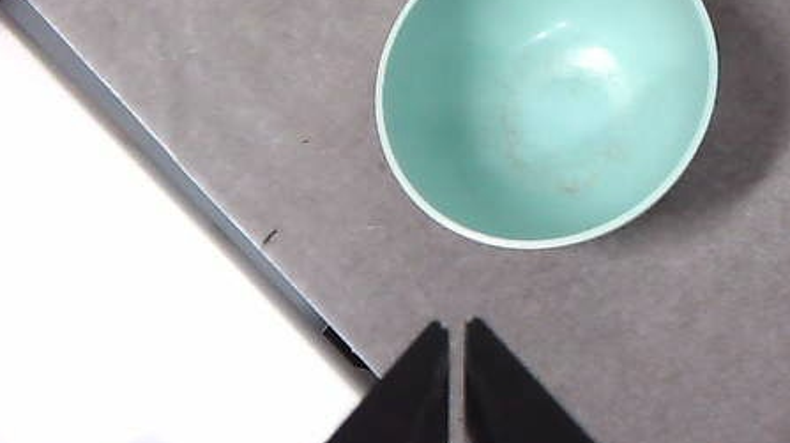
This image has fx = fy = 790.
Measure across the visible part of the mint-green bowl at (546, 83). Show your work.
Physical span ≈ 11.9 cm
Edges: (377, 84), (714, 84)
Span in pixels = 714 - 377 = 337 px
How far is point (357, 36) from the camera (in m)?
0.369
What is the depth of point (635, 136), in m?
0.307
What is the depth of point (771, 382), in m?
0.278
